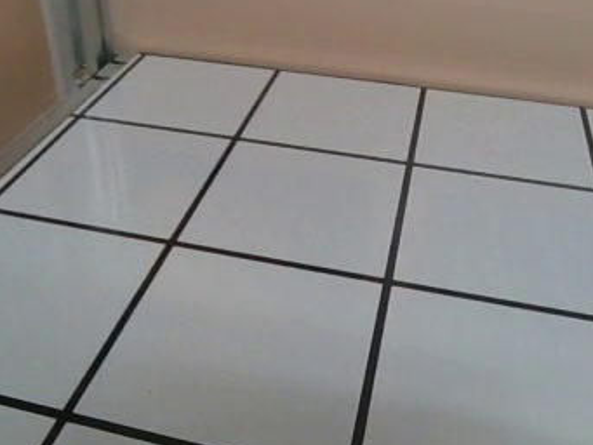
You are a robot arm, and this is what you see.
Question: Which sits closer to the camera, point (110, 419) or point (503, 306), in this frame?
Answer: Point (110, 419)

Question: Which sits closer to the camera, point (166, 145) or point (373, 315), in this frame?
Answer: Point (373, 315)

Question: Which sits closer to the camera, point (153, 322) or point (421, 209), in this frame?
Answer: Point (153, 322)

